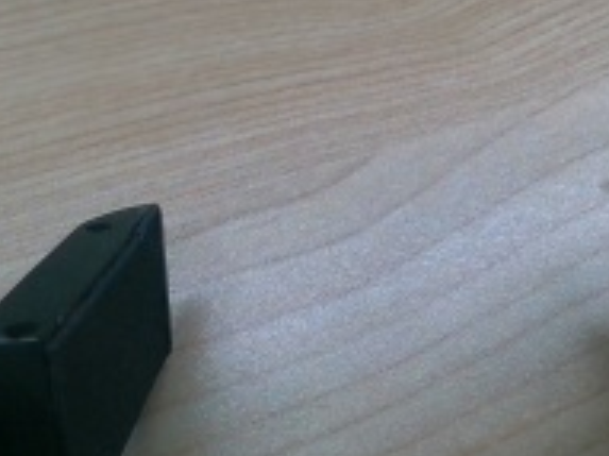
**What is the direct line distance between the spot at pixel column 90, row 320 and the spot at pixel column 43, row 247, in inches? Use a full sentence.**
Taking depth into account, the spot at pixel column 90, row 320 and the spot at pixel column 43, row 247 are 2 inches apart.

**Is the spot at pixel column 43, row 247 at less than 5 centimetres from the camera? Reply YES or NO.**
NO

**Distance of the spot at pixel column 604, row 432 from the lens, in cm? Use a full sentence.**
The camera is separated from the spot at pixel column 604, row 432 by 10 centimetres.

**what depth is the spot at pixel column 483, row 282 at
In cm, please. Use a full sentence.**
The distance from the camera to the spot at pixel column 483, row 282 is 11 centimetres.

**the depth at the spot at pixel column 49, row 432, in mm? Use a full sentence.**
The spot at pixel column 49, row 432 lies at roughly 64 millimetres from the camera.

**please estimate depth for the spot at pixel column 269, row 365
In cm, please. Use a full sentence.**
Measured from the camera, the spot at pixel column 269, row 365 is 11 centimetres away.

